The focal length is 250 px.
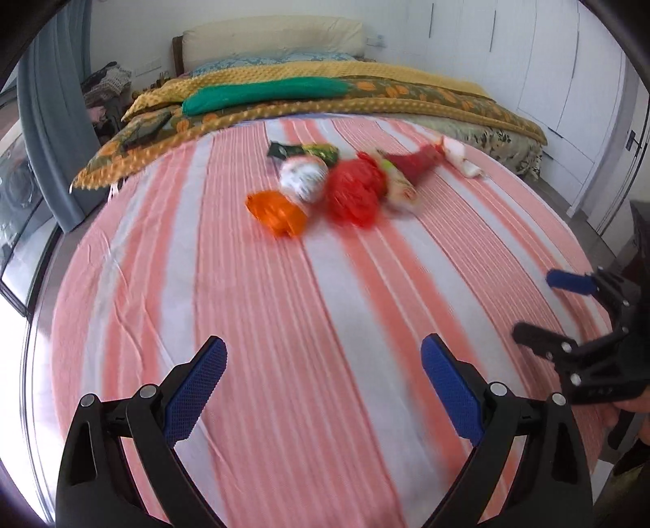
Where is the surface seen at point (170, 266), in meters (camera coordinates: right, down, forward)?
(-0.121, -0.004, 0.169)

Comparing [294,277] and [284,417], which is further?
[294,277]

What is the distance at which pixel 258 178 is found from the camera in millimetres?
249

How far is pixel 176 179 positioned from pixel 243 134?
0.142m

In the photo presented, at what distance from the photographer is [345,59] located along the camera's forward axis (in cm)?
146.7

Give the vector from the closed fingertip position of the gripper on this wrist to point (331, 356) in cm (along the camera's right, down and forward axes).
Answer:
(0.4, 1.3, 0.4)

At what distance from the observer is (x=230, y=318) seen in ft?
0.480

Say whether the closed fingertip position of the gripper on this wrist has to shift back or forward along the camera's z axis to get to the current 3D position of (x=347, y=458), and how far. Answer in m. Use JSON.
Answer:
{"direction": "back", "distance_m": 0.033}

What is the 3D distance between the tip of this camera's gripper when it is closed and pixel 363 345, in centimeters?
2.6

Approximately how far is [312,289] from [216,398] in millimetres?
91

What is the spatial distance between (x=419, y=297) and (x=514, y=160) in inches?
44.13

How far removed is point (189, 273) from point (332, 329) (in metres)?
0.112

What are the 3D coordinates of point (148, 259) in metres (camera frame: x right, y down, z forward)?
(-0.150, -0.010, 0.173)

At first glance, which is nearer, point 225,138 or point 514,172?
point 225,138

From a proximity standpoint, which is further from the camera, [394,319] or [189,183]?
[189,183]

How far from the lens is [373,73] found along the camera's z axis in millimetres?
774

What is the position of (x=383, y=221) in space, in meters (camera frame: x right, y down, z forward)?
(0.051, -0.044, 0.211)

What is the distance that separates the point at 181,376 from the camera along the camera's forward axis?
7.3 cm

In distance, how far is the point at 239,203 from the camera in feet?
0.724

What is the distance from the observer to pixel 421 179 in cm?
26.7

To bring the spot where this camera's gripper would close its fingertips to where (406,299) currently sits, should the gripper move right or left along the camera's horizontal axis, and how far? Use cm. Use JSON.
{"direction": "right", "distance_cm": 5.5}

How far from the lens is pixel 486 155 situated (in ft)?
1.206

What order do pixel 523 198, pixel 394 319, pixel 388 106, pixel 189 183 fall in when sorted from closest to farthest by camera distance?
pixel 394 319 < pixel 189 183 < pixel 523 198 < pixel 388 106

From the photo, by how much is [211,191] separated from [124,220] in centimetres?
10.9

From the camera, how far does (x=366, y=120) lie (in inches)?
15.06

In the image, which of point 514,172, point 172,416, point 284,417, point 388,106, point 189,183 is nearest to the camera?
point 172,416

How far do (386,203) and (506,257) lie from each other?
0.131m
